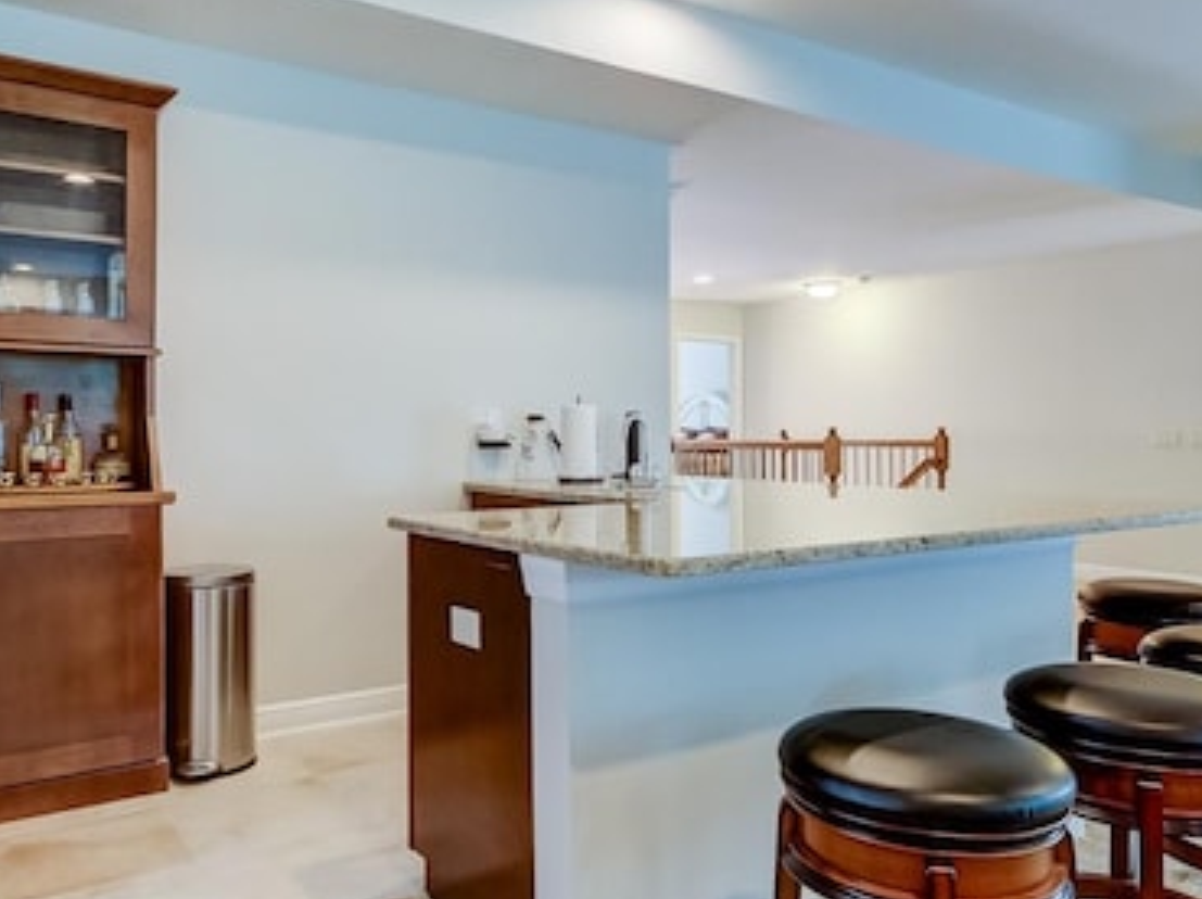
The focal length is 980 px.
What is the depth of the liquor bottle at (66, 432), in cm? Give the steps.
Opposite edges: (68, 392), (67, 485)
Real span: about 30.0 cm
Span in the image = sqrt((68 - 67)^2 + (485 - 392)^2) = 93 px
Depth = focal length * real span / span in the image = 980 * 30.0 / 93 = 316.1 cm
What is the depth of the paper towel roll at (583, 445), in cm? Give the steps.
Opposite edges: (581, 399), (581, 482)
Real span: about 34.4 cm
Span in the image = 482 - 399 = 83 px
Depth = focal length * real span / span in the image = 980 * 34.4 / 83 = 406.2 cm
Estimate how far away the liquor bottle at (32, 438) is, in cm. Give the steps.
Opposite edges: (37, 391), (28, 486)
Real span: about 30.3 cm
Span in the image = sqrt((37 - 28)^2 + (486 - 391)^2) = 95 px
Depth = focal length * real span / span in the image = 980 * 30.3 / 95 = 312.6 cm
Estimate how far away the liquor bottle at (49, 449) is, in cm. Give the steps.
Opposite edges: (43, 413), (53, 485)
Real span: about 23.6 cm
Span in the image = sqrt((53 - 43)^2 + (485 - 413)^2) = 73 px
Depth = focal length * real span / span in the image = 980 * 23.6 / 73 = 316.8 cm
